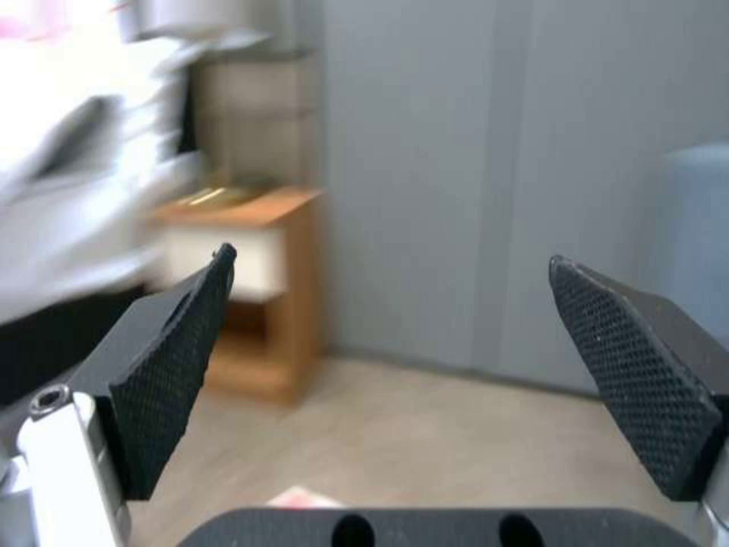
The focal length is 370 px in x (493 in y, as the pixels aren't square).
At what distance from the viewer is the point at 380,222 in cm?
115.7

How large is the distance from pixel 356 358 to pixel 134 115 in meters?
0.875

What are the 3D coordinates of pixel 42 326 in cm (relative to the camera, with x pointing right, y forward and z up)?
(-71.4, 81.1, -8.9)

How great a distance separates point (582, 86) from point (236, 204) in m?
0.945

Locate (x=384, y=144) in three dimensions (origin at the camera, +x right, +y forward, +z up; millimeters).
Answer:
(57, 1101, 285)

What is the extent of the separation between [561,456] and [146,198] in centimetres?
120.7

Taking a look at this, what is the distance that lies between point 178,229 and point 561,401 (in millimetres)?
1141

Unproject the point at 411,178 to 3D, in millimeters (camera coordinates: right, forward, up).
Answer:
(138, 1100, 209)

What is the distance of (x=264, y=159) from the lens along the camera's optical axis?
4.012ft

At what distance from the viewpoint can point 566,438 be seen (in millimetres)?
961

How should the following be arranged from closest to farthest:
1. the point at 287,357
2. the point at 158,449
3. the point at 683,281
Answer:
1. the point at 158,449
2. the point at 683,281
3. the point at 287,357

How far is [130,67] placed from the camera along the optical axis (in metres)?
1.093

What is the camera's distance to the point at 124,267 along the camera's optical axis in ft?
3.174

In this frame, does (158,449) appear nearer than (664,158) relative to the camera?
Yes

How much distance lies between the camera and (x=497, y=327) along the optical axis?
1.125 metres

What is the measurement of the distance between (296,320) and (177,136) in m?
0.603

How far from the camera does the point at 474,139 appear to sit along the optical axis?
102.6 centimetres

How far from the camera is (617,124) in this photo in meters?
0.921

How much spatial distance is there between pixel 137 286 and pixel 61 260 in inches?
9.07

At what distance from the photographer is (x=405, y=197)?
111.8 centimetres

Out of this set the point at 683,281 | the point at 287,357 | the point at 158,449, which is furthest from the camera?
the point at 287,357

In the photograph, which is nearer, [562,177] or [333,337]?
[562,177]

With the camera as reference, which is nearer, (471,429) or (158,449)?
(158,449)
